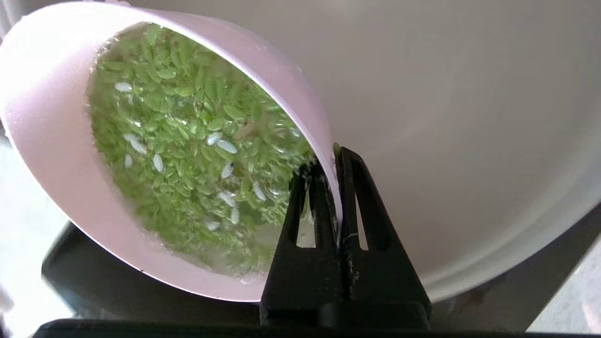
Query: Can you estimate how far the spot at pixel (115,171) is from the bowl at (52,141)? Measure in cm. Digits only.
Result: 3.0
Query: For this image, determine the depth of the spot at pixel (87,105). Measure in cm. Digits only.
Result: 14.9
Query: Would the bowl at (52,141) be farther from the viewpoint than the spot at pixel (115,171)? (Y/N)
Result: N
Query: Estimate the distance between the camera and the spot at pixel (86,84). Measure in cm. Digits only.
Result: 14.2
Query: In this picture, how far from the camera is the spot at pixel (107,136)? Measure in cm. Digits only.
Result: 15.4
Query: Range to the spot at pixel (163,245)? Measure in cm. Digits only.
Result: 17.3
